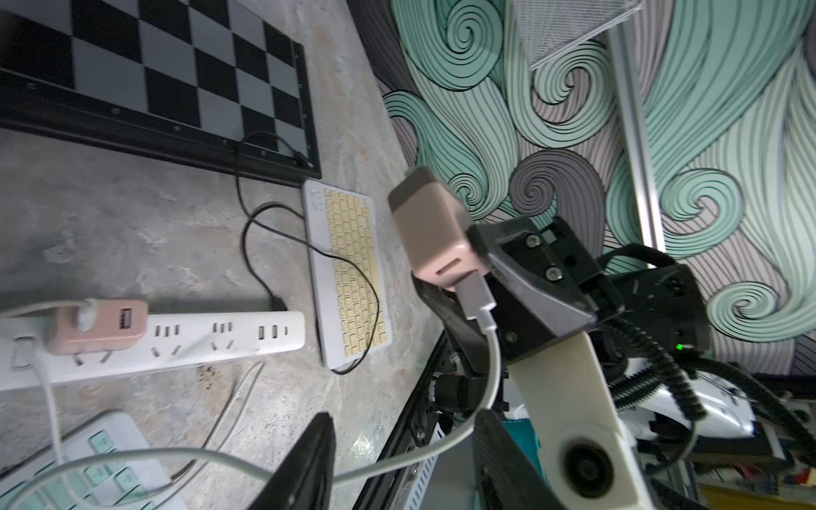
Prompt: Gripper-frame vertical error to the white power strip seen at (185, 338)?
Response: Down: 7.8 cm

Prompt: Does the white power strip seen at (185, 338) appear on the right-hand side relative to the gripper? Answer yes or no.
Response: No

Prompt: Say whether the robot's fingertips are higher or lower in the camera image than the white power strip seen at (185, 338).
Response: Lower

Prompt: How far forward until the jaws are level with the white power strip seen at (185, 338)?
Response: Approx. 12.6 cm

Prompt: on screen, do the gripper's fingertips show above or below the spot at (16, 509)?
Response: Above

